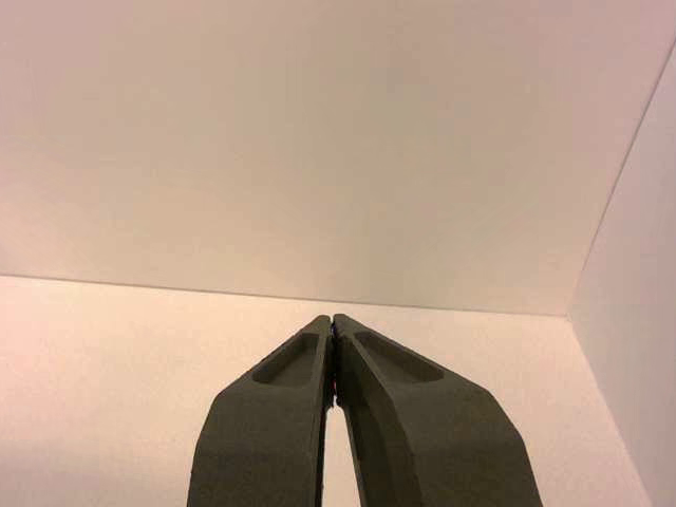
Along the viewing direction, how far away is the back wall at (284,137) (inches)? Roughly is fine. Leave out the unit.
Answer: 20
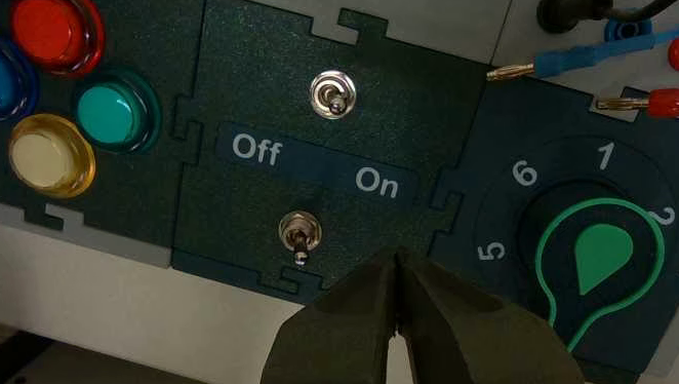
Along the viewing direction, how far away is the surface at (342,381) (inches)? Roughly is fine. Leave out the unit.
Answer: 3
